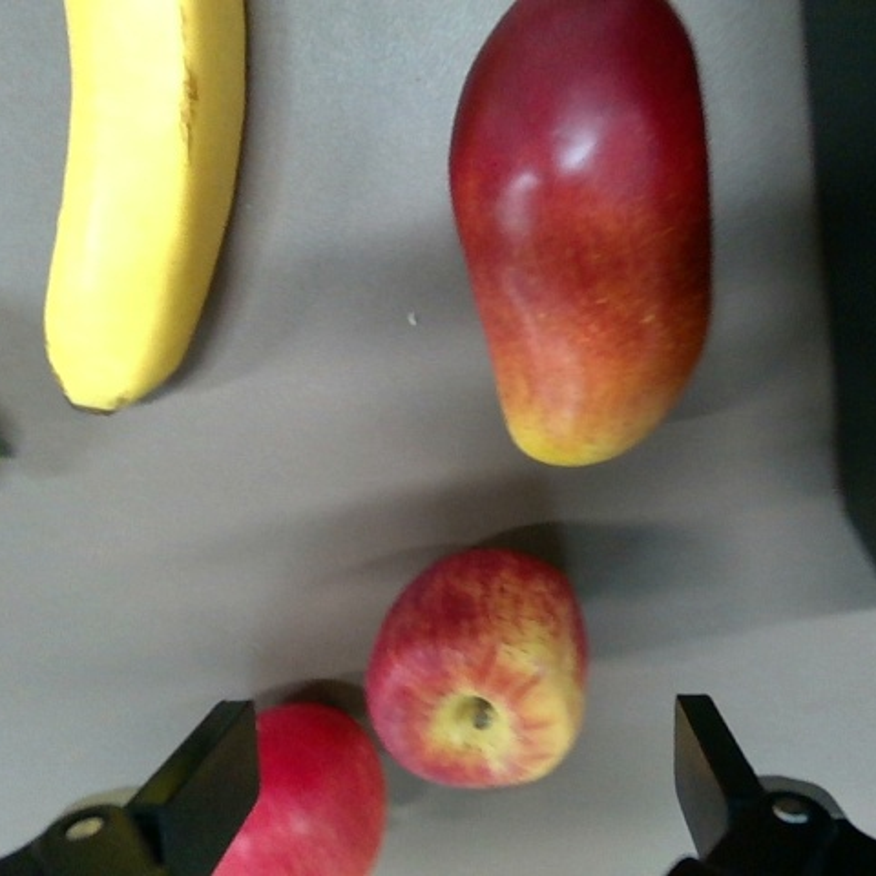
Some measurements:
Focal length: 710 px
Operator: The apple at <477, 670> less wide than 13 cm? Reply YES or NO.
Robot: YES
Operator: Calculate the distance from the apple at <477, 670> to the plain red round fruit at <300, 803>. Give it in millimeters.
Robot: around 93 mm
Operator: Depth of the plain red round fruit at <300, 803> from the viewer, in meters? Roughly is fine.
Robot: around 0.24 m
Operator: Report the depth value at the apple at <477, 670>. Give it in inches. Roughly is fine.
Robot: around 8 in
